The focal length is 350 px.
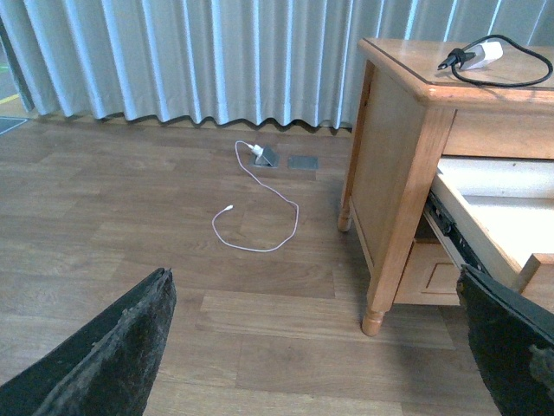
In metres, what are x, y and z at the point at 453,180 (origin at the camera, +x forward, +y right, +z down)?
(0.558, 0.287, -0.052)

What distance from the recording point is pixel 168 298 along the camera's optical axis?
0.319ft

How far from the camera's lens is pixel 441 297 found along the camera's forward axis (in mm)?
629

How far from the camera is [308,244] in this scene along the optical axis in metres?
0.982

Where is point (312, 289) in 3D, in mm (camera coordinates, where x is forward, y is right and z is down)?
(836, 85, 184)

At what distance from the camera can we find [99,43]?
1539mm

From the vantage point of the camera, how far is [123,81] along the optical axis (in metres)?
1.601

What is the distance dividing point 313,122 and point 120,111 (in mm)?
982

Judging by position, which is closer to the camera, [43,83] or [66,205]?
[66,205]

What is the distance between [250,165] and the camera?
4.601 ft

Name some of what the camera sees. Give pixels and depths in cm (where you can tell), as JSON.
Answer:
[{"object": "charger", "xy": [487, 54], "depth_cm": 46.0}, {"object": "drawer", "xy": [471, 221], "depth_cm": 40.7}, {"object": "white cable", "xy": [293, 231]}]

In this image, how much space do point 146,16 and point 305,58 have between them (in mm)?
698

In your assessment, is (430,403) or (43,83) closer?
(430,403)

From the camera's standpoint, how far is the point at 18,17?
4.915 feet

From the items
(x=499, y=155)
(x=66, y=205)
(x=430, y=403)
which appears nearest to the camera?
(x=499, y=155)

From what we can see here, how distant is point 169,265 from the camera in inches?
35.40

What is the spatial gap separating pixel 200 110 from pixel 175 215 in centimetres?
81.6

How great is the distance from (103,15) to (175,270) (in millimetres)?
1236
